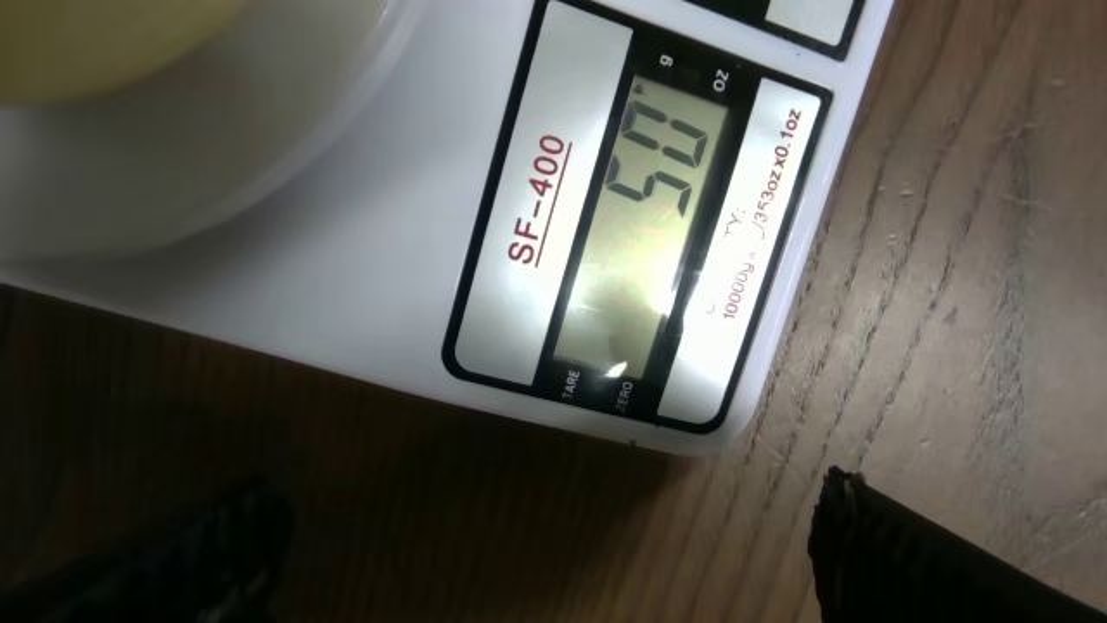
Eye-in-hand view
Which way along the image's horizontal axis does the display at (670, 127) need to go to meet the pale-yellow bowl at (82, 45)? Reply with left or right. left
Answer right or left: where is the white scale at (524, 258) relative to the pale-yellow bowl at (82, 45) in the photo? right
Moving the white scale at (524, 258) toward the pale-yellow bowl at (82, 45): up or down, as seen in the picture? up
